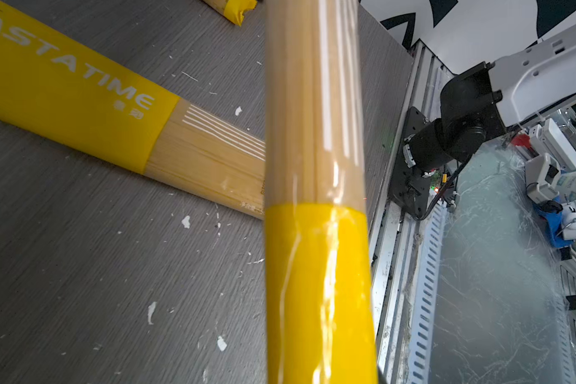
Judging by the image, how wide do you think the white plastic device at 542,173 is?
3.1 in.
